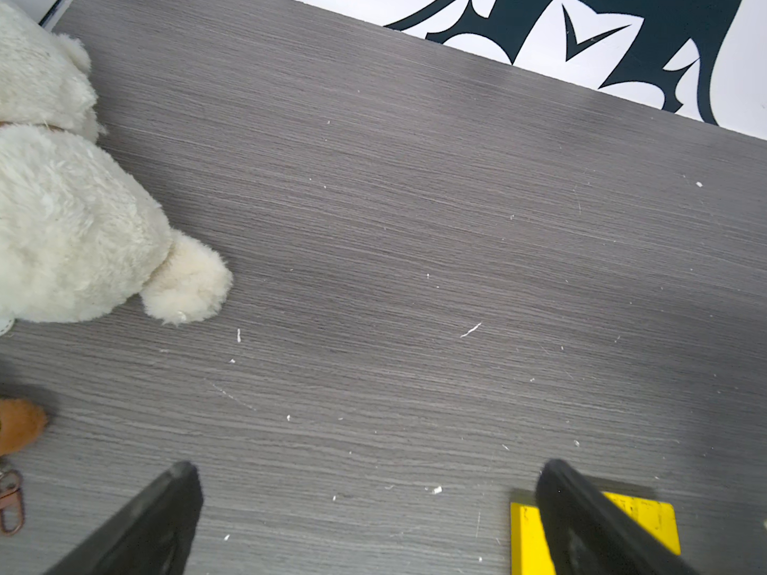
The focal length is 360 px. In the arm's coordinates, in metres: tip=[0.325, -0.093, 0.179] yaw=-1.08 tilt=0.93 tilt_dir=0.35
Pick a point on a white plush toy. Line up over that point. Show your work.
White plush toy: at (1, 223)
Spot straight below the gripper: (314, 472)
Error right in the picture ≈ -0.165 m
Error up in the picture ≈ 0.104 m
Picture right, in the arm's axes = (cos(yaw), sin(yaw)) = (cos(-1.08), sin(-1.08)) = (0.471, -0.882)
Picture up, in the arm's axes = (-sin(yaw), cos(yaw)) = (0.882, 0.471)
Move = error right × picture right + error up × picture up = -0.165 × (0.471, -0.882) + 0.104 × (0.882, 0.471) = (0.014, 0.195) m
New position = tip + move = (0.325, -0.093) + (0.014, 0.195) = (0.339, 0.102) m
Distance to move = √(0.014² + 0.195²) = 0.196 m
Already lined up (within 0.02 m)? 0.196 ≥ 0.02, so no
